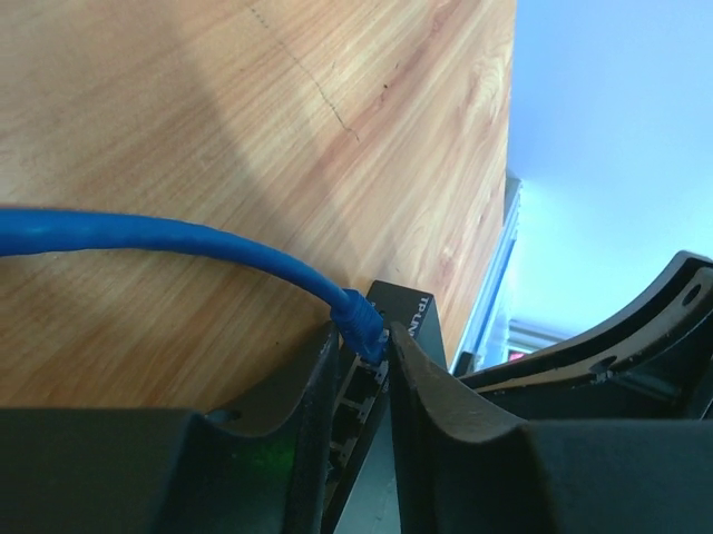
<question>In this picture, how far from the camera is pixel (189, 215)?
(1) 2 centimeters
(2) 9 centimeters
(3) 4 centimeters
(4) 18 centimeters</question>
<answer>2</answer>
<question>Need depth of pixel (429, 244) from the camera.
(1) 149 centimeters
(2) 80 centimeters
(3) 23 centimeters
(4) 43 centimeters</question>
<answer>3</answer>
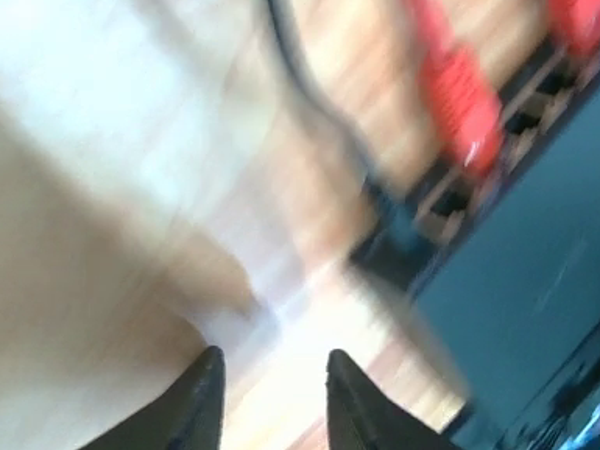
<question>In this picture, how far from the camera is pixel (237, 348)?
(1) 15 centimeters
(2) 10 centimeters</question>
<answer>1</answer>
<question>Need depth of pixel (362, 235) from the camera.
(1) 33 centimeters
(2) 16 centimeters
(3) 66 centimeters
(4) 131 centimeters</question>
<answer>2</answer>
